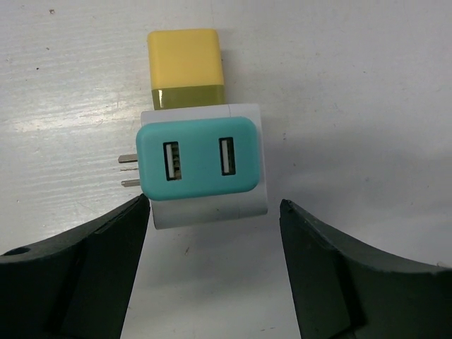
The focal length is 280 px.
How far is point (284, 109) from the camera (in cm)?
19.8
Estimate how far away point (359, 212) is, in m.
0.215
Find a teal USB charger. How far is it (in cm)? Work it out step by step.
Location: (196, 158)
Edges: (138, 163), (259, 152)
Span in pixels = √((259 − 138)² + (163 − 152)²) = 121 px
True span ≈ 4.9 cm
Distance = focal length × true span ÷ span in pixels = 280 × 4.9 ÷ 121 = 11.3 cm
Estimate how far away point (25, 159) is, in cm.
18.0
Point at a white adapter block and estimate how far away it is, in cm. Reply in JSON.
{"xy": [182, 212], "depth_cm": 13.8}
